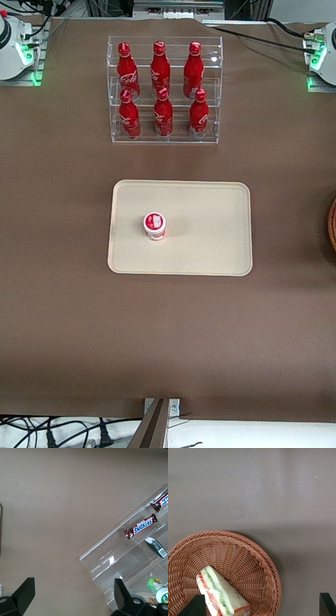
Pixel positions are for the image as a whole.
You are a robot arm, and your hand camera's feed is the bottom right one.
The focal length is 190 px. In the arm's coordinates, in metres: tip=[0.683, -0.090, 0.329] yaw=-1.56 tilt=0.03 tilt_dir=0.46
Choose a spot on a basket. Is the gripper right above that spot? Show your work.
Basket: pixel (180, 562)
Where the gripper would land: (272, 528)
Error right in the picture ~ -0.231 m
Error up in the picture ~ -0.078 m
Picture right, in the arm's axes = (cos(yaw), sin(yaw)) = (cos(-1.56), sin(-1.56)) = (0.011, -1.000)
Picture up, in the arm's axes = (-sin(yaw), cos(yaw)) = (1.000, 0.011)
Move = error right * picture right + error up * picture up = -0.231 * (0.011, -1.000) + (-0.078) * (1.000, 0.011) = (-0.081, 0.230) m
Goal = tip + move = (0.683, -0.090) + (-0.081, 0.230) = (0.602, 0.140) m
Distance to move = sqrt((-0.081)**2 + 0.230**2) = 0.244 m
Lined up (within 0.02 m)? 0.244 >= 0.02, so no
